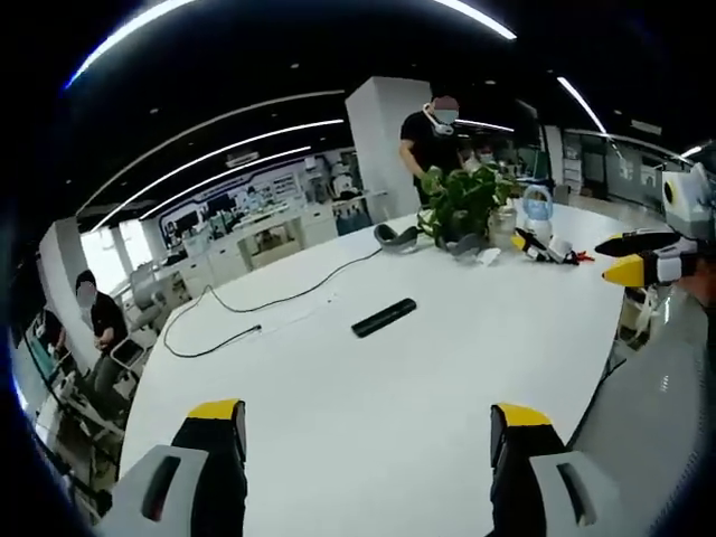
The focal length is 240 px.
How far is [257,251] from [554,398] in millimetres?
3550

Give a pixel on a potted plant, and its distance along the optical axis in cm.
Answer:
(464, 201), 65.1 cm

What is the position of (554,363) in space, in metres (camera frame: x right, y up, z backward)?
(0.301, -0.126, -0.281)

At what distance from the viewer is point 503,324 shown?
1.299 ft

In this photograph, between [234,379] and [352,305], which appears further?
[352,305]

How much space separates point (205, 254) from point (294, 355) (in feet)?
7.714

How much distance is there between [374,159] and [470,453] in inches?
122.94

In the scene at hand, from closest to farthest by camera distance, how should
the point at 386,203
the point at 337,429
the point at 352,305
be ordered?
the point at 337,429 < the point at 352,305 < the point at 386,203

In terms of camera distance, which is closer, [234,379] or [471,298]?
[234,379]

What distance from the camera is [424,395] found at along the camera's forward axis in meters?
0.314

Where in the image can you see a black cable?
[256,309]

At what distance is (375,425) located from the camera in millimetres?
286

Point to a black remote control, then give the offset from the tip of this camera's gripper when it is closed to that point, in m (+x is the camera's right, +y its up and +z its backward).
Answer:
(384, 318), offset (0.035, -0.020, -0.379)

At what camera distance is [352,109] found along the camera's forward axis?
2557 mm

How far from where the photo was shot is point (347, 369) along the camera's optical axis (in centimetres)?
39.6

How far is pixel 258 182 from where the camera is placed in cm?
417.1

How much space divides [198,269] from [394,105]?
2.907 meters

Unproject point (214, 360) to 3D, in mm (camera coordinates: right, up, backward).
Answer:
(-389, -190, -479)

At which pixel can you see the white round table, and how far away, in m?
(369, 414), 0.305 m

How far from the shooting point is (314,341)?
485mm

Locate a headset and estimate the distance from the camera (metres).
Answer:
(396, 237), 0.804 metres

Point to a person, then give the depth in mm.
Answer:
(431,140), 1303 mm

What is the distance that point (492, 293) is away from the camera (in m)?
0.492
